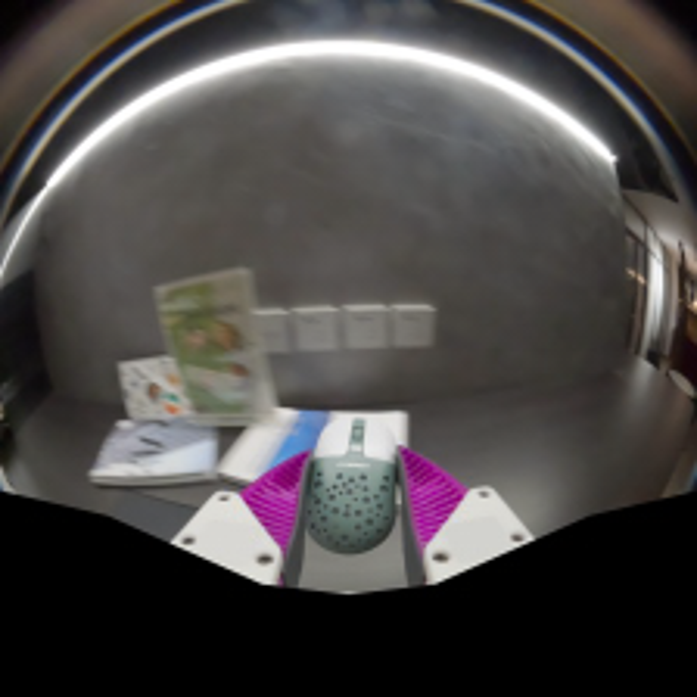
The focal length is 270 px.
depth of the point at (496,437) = 51.3 cm
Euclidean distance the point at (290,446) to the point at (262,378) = 15.3 cm
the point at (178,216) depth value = 48.4 cm
